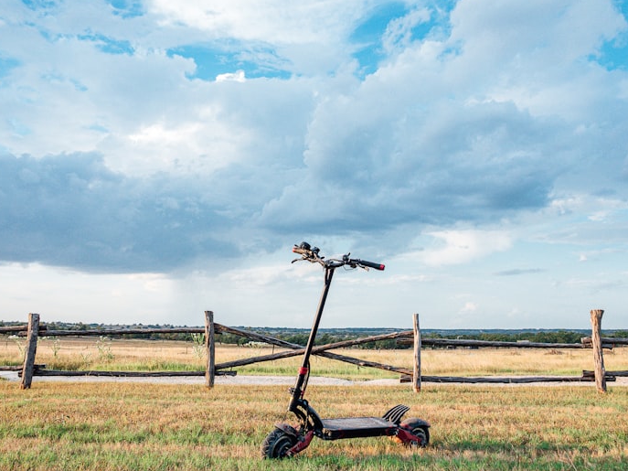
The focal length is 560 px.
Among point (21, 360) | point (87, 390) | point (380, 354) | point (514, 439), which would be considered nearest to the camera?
point (514, 439)

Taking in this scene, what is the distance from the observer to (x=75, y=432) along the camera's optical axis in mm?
7253

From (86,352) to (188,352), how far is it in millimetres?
6865

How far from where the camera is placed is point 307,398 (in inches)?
426

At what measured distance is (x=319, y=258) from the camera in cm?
589

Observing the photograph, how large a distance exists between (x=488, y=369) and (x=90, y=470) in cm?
2217

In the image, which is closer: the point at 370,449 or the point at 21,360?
the point at 370,449

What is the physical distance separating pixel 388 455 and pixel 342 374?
52.2ft

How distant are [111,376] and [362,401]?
7746 mm

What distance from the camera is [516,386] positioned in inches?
571

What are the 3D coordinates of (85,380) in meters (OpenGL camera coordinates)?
(-5.69, -3.66, -14.22)

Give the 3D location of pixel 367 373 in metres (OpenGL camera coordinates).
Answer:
(2.36, -6.03, -24.11)

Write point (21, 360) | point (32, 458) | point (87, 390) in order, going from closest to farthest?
point (32, 458) < point (87, 390) < point (21, 360)

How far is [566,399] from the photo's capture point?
1118 cm

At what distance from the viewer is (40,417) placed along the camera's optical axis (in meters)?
8.23

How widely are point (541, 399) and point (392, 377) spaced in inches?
429

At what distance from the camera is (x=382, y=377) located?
67.9 ft

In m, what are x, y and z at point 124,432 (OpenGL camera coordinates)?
(-2.38, -2.49, -7.13)

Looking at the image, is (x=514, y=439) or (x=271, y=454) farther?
(x=514, y=439)

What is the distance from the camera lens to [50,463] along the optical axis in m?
5.26

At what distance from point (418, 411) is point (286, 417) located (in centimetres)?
226

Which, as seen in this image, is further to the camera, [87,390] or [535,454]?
[87,390]

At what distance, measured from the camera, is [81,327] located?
1447cm
